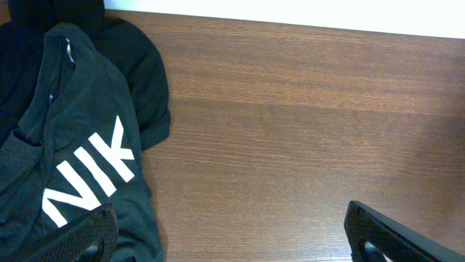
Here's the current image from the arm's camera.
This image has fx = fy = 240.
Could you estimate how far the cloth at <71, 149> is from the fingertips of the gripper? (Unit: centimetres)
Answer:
roughly 33.6 centimetres
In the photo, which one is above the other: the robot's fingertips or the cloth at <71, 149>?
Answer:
the cloth at <71, 149>
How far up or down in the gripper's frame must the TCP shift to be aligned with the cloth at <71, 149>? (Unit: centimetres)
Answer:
10.0 centimetres down
